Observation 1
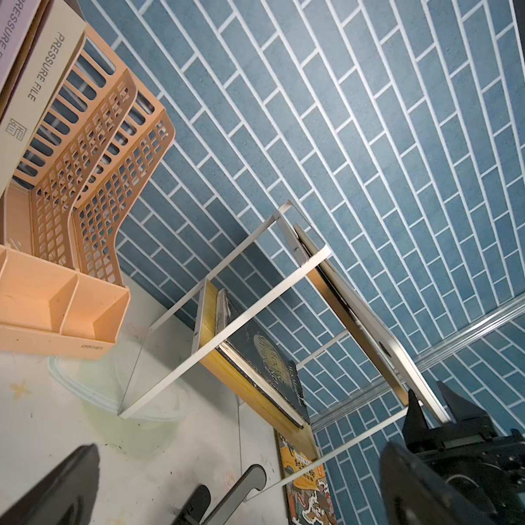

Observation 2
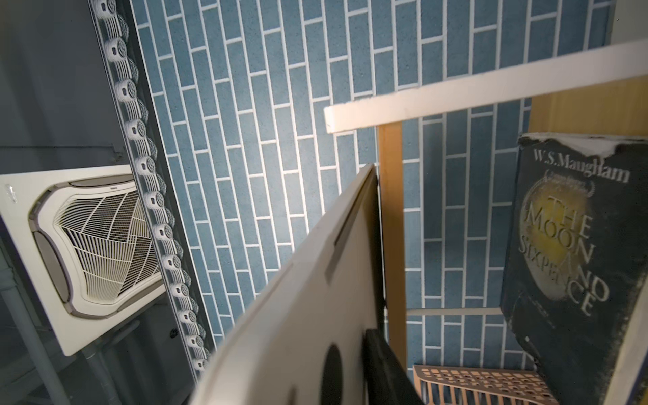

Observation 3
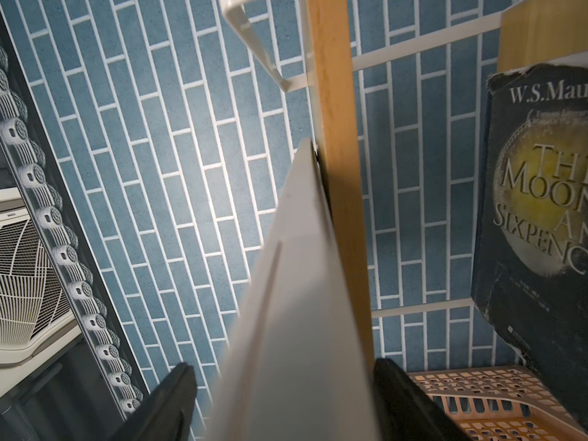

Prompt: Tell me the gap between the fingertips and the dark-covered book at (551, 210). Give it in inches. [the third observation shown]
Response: 8.6

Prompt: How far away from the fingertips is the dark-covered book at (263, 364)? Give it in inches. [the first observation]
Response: 14.3

